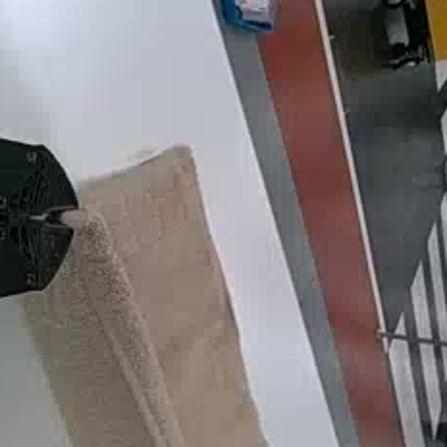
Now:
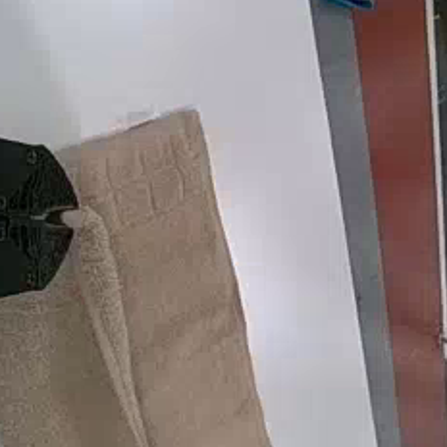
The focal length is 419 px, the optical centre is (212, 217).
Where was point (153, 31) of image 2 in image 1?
[61, 13]
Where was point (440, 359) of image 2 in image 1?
[381, 351]
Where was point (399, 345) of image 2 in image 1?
[343, 345]
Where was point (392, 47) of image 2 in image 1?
[296, 65]
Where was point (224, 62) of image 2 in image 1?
[138, 48]
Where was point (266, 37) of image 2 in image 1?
[177, 26]
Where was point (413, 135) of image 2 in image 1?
[326, 145]
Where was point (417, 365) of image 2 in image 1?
[361, 362]
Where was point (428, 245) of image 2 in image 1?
[355, 246]
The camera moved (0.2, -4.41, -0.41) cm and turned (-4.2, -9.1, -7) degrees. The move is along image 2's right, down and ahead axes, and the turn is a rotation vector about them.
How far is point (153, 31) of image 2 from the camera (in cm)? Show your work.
Same point in image 1: (61, 13)
Lens distortion: small
Without the rotation = (61, 13) rotated by (4.2, 9.1, 7) degrees = (155, -31)
Shift in y = -31 - 31 = -62 px
Pixels from centre = -31 - 217 = -248 px
Depth = (focal length * move down - pixels from centre * move ahead) / shift = (419 * (-4.41) - (-248) * (-0.41)) / (-62) = (-1847.79 - 101.68) / (-62) = -1949.47 / (-62) = 31.4 cm
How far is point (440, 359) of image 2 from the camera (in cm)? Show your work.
Same point in image 1: (381, 351)
Lens distortion: small
Without the rotation = (381, 351) rotated by (4.2, 9.1, 7) degrees = (442, 351)
Shift in y = 351 - 359 = -8 px, too small to triangulate
Depth ≈ 332.9 cm
